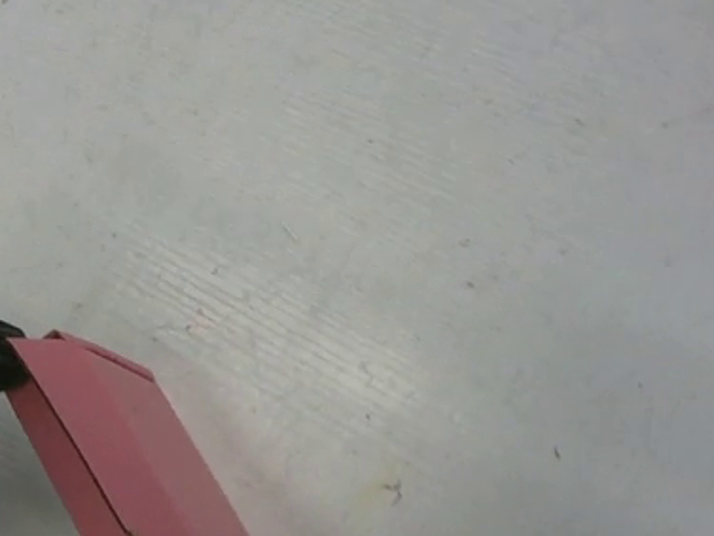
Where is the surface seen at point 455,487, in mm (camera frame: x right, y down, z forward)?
(35, 79, 270)

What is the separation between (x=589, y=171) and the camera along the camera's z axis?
306mm

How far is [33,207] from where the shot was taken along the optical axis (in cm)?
30.8

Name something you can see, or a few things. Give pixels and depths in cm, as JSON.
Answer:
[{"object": "paper box", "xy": [165, 527], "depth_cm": 19.3}]

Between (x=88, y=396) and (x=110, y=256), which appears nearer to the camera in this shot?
(x=88, y=396)

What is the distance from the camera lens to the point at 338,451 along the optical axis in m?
0.274

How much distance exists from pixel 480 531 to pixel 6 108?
266 mm

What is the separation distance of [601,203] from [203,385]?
16.8 cm

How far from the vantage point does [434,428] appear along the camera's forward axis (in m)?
0.276

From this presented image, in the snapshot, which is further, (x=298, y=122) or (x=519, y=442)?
(x=298, y=122)

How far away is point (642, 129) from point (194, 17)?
0.634 ft

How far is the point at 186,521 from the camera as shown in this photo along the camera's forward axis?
0.202 meters

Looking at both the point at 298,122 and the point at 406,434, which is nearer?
the point at 406,434

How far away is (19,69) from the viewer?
32.9cm

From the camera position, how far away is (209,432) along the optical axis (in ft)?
0.910

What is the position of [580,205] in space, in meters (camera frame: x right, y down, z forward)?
(0.084, -0.023, 0.302)

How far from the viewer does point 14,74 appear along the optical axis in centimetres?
32.8

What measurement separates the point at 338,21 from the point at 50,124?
13.3 cm
